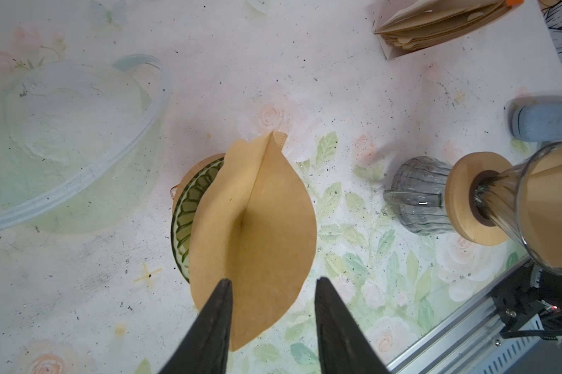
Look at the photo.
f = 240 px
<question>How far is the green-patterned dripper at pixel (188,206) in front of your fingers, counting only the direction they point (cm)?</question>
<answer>Around 6.6 centimeters forward.</answer>
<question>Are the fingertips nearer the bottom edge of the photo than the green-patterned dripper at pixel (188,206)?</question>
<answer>Yes.</answer>
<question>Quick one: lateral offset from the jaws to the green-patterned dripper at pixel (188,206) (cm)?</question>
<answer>Roughly 5.5 centimeters left for the green-patterned dripper at pixel (188,206).</answer>
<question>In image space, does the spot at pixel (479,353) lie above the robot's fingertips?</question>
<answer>No.</answer>
